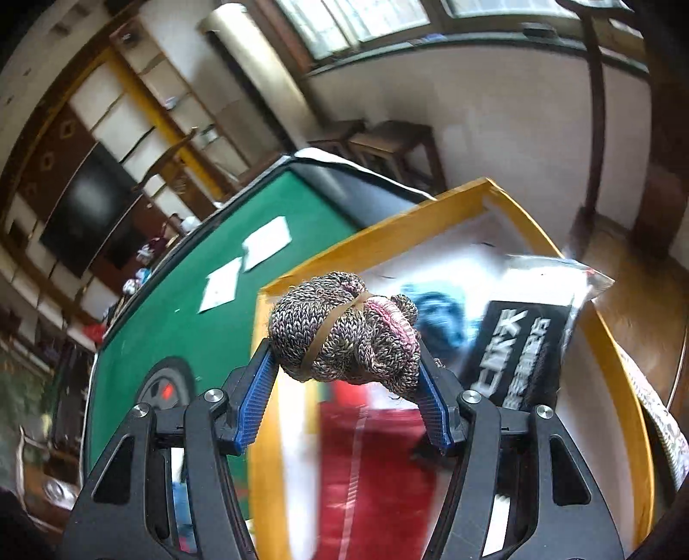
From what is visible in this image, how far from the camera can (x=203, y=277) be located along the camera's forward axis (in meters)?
0.44

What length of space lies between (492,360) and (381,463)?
83 millimetres

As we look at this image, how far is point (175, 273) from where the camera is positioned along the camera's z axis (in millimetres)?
529

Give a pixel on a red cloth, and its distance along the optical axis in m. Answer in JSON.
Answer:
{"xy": [370, 474], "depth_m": 0.122}

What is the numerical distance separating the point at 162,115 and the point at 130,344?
1.99 m

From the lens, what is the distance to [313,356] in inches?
3.66

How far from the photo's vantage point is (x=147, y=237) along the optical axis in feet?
6.43

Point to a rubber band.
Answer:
(328, 326)

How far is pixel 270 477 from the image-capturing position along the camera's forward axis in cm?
14.7

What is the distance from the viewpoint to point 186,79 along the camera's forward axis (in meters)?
1.33

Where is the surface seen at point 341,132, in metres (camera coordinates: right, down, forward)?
(0.007, -0.905, 1.438)

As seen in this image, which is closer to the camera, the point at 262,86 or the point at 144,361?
the point at 144,361

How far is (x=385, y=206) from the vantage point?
29.7 cm

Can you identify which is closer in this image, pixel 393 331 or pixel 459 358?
pixel 393 331

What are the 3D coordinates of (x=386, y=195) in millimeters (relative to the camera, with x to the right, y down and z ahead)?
(56, -105, 309)

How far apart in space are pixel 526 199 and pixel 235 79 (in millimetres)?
1934

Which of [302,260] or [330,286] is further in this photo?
[302,260]

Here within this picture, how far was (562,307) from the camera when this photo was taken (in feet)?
0.30

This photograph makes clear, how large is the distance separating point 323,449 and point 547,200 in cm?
99.1
